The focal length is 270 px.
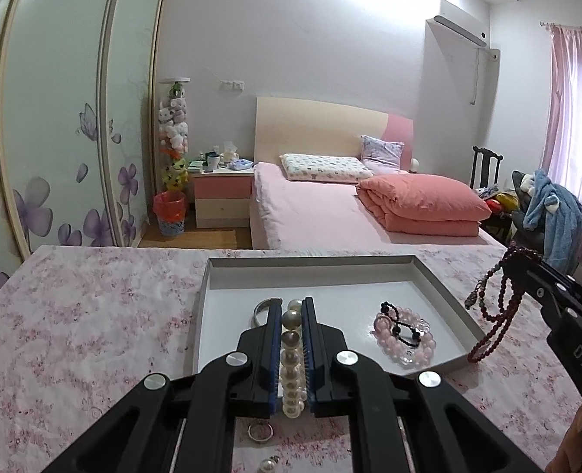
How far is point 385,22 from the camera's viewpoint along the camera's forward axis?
1.787 metres

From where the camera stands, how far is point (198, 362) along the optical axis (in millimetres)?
219

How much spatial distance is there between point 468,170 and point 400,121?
120.0cm

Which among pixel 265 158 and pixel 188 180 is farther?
pixel 265 158

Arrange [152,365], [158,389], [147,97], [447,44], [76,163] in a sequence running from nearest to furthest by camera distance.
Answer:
1. [158,389]
2. [152,365]
3. [76,163]
4. [147,97]
5. [447,44]

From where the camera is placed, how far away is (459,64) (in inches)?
80.59

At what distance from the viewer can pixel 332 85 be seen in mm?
2028

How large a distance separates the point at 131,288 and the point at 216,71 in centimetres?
209.4

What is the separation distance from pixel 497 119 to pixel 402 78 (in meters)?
1.336

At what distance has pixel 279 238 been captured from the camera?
114.2 cm

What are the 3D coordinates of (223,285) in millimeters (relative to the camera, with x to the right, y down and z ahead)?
(-92, 66, 352)

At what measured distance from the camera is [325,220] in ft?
4.370

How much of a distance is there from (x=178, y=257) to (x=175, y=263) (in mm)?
16

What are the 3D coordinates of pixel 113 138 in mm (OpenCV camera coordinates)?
(-1057, -584, 1260)

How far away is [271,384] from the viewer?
0.069 meters

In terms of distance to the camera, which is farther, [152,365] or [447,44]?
[447,44]

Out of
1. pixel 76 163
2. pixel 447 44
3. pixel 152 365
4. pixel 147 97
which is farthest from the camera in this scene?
pixel 447 44

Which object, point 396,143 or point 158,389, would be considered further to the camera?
point 396,143

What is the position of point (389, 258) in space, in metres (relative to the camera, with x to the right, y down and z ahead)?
(0.158, 0.035, 0.406)

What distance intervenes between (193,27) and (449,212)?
7.574 ft

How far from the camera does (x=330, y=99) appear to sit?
2.082 meters

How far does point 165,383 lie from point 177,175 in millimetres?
2112

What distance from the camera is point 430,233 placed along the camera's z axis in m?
1.296
